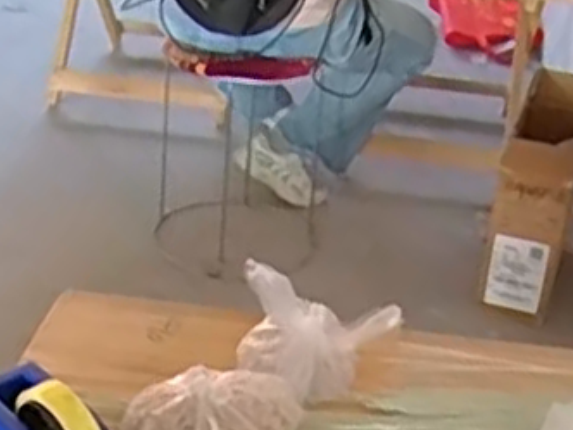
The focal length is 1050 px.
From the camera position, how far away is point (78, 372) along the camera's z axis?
3.044 ft

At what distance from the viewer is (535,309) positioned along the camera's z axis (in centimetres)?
208.2

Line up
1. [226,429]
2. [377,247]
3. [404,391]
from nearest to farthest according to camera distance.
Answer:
[226,429], [404,391], [377,247]

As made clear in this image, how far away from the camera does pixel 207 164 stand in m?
2.30

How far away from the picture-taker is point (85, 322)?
993 millimetres

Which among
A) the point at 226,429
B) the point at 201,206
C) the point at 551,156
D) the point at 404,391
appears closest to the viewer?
the point at 226,429

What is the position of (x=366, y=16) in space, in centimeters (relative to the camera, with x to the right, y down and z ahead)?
(15.7, -38.9, 208.3)

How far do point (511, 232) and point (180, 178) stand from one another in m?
0.73

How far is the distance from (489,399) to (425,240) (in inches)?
69.85

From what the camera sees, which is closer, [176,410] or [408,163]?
[176,410]

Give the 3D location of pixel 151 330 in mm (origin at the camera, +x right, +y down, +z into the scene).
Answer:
(-130, 111, 1008)

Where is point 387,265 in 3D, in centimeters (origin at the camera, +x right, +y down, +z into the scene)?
(25.2, 12.5, 262.8)

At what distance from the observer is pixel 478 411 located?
2.963 ft

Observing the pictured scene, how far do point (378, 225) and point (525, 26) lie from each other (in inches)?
24.10

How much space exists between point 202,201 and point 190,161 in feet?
0.30

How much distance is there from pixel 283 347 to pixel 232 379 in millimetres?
67

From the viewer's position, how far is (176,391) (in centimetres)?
85.2

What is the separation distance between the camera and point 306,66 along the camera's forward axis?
2.05 metres

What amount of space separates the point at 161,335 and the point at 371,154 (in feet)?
5.60

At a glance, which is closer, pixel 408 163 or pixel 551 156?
pixel 551 156

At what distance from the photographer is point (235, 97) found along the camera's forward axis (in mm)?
2312

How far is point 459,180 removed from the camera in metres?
2.72
